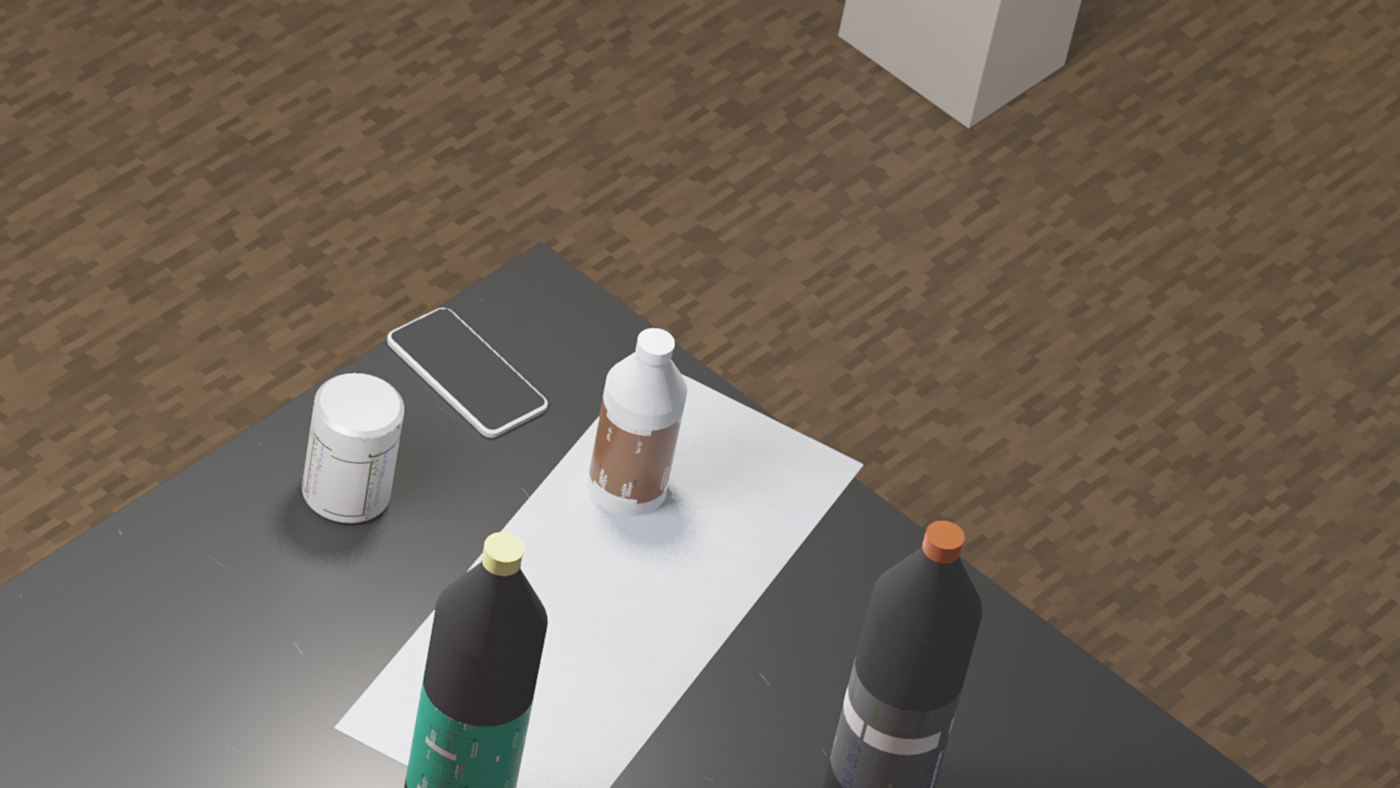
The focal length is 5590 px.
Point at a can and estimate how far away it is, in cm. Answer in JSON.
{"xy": [352, 448], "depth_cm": 458.9}
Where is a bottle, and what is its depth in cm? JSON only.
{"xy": [479, 675], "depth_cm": 427.0}
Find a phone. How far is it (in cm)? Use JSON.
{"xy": [467, 372], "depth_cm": 479.2}
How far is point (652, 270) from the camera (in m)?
5.831
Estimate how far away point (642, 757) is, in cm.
452.3
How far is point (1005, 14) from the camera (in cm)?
596.0
